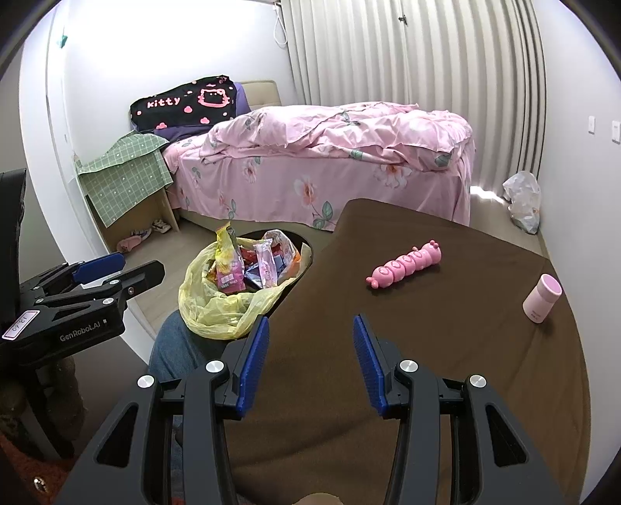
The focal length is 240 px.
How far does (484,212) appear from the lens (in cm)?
149.6

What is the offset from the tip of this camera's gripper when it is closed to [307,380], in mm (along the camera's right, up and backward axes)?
(-5, -87, -98)

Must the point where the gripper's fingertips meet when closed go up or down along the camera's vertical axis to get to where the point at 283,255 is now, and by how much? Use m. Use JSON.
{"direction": "up", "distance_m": 0.047}

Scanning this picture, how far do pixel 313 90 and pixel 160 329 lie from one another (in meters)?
2.845

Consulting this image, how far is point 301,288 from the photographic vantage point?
0.332 meters

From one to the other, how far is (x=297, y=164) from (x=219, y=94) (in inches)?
66.02

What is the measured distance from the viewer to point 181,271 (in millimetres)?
1265

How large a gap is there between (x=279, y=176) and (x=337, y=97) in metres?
2.007

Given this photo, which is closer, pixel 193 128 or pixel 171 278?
pixel 171 278

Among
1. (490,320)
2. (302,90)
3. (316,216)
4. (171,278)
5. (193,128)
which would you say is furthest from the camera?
(302,90)

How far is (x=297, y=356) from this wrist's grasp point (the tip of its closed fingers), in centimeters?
14.0

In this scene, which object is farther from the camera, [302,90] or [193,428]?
[302,90]

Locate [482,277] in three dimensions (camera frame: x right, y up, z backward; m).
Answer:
(0.297, -0.028, -0.341)

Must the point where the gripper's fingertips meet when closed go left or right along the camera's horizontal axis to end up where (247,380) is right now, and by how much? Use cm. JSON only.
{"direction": "left", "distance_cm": 2.4}

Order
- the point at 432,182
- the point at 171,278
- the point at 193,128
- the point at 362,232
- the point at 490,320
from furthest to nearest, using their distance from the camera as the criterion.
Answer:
the point at 193,128
the point at 171,278
the point at 432,182
the point at 362,232
the point at 490,320

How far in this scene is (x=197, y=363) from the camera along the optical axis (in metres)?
0.308

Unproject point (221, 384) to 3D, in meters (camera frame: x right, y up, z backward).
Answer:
(-0.031, -0.043, -0.071)

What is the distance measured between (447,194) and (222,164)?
0.964 m

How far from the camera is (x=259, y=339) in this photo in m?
0.102

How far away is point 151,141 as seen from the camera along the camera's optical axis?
120.3 centimetres

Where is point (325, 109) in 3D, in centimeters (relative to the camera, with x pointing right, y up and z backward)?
(5.6, 58.9, -80.1)

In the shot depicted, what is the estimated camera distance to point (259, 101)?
79.85 inches

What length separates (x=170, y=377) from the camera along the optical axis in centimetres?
27.4

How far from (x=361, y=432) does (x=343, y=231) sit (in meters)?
0.344

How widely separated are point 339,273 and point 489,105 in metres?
2.239

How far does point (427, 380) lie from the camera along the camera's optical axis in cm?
6.6

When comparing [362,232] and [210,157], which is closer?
[362,232]
